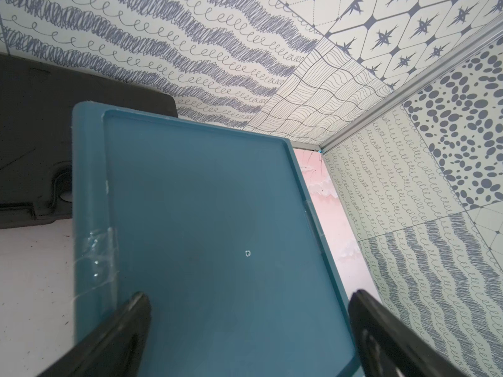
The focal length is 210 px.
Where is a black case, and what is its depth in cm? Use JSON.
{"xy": [18, 147], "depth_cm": 22.4}
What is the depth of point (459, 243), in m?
0.54
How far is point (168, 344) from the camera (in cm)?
10.0
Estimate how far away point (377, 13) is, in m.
0.37
